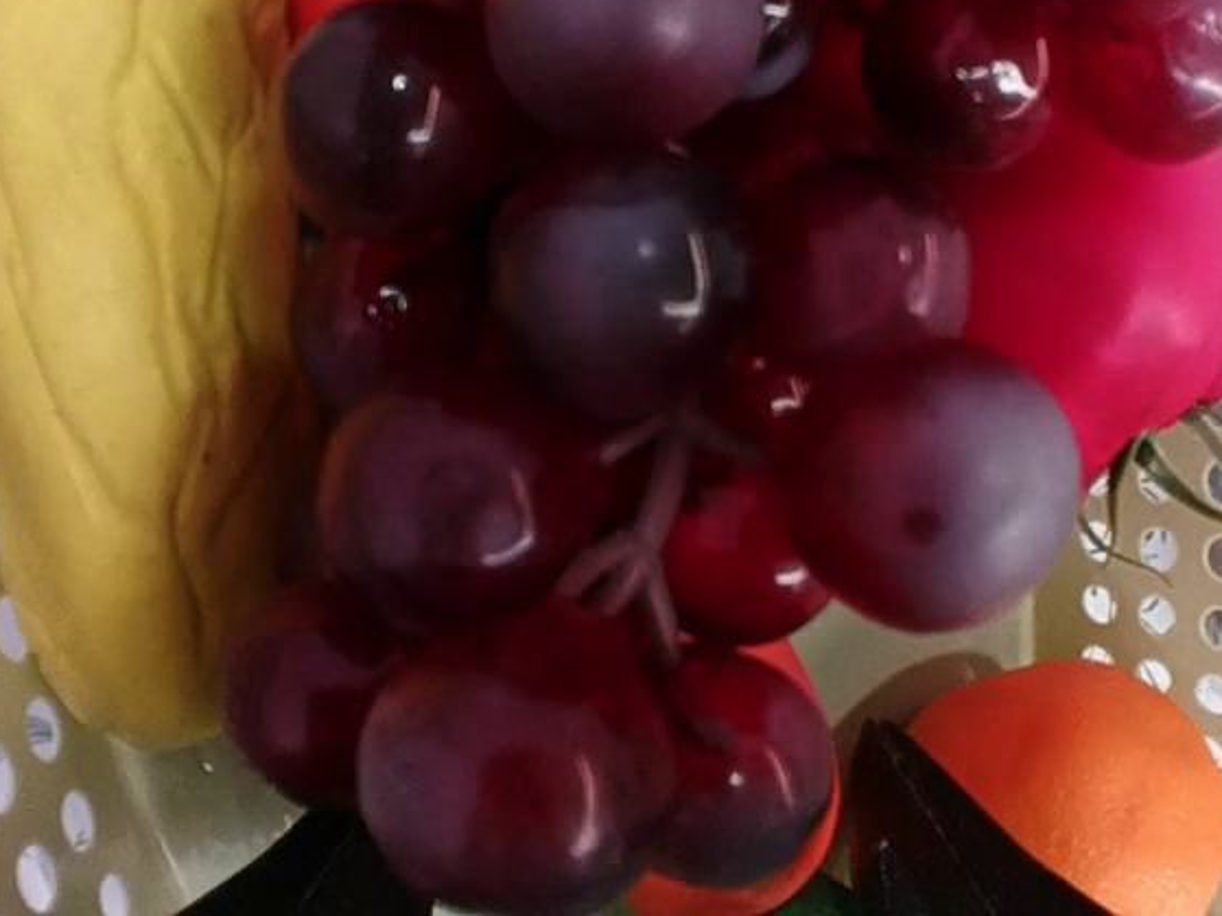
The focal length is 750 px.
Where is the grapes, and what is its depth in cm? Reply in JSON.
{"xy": [611, 302], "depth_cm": 4.8}
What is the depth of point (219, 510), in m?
0.07
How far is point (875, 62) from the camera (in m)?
0.06
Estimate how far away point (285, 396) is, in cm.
7.8
